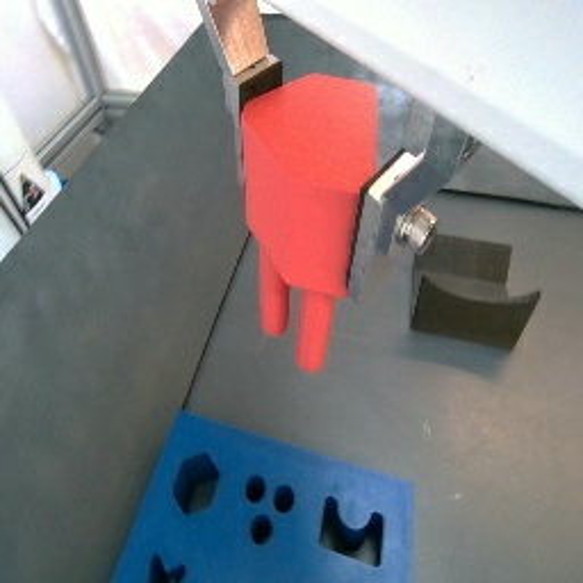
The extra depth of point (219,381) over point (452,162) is thirty-four centimetres.
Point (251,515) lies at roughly thirty centimetres from the camera.
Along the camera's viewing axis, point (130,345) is thirty-nine centimetres out.
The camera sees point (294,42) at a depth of sixty-two centimetres.
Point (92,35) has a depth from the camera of eighty-four centimetres.
